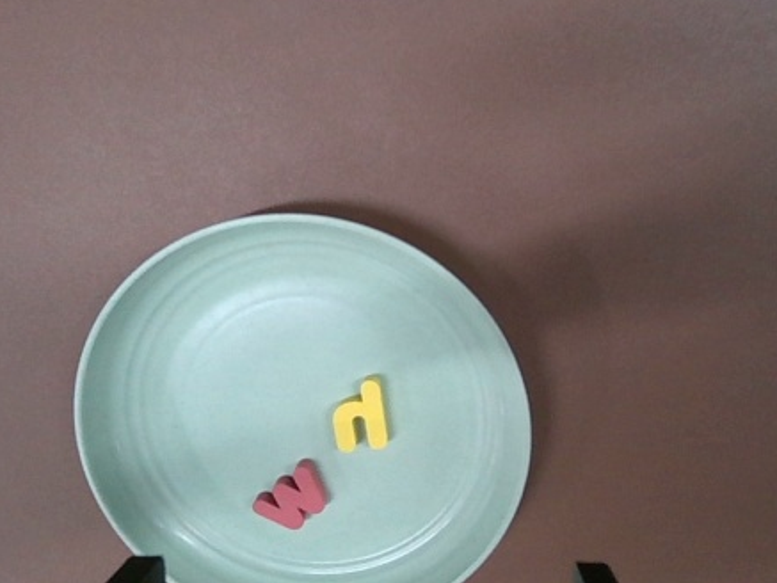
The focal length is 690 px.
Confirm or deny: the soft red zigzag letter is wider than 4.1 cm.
no
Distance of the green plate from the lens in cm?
31.2
